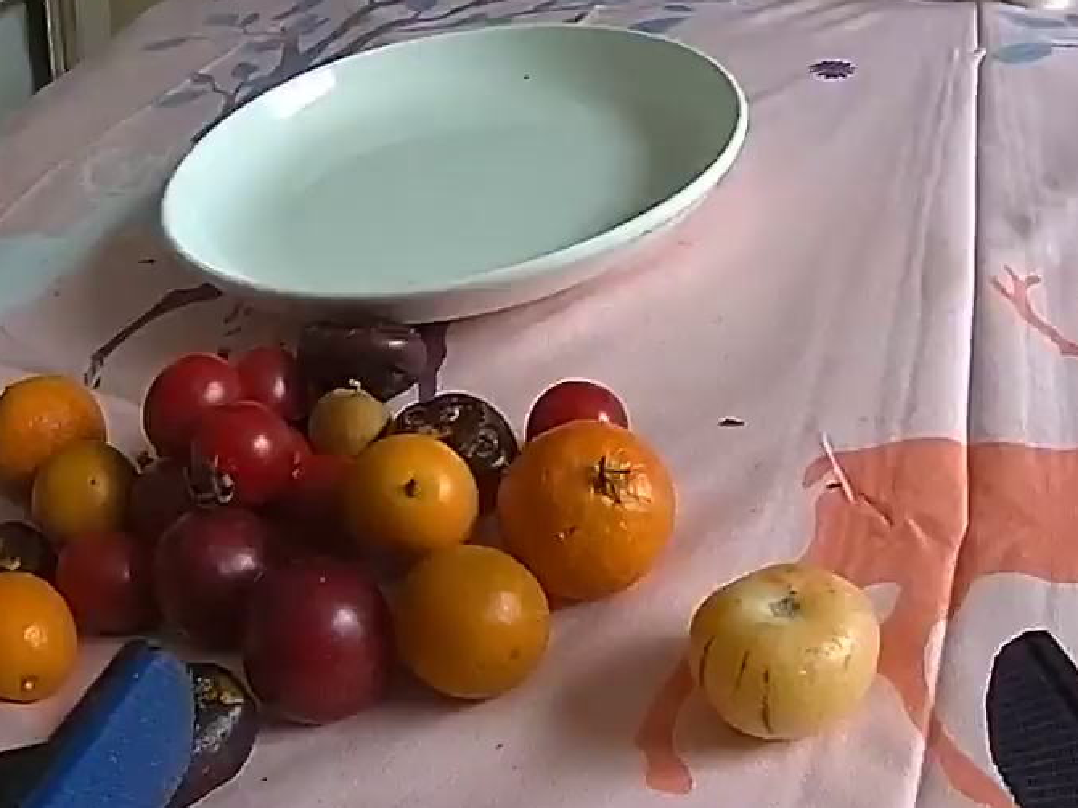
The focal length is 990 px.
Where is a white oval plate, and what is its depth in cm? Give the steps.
Location: (485, 167)
Edges: (164, 235), (746, 113)
Apparent span = √((746 - 164)² + (235 - 113)²) = 595 px
True span ≈ 25.2 cm
Depth = focal length · true span / apparent span = 990 · 25.2 / 595 = 41.9 cm
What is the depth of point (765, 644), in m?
0.20
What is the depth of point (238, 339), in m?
0.38
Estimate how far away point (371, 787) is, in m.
0.21
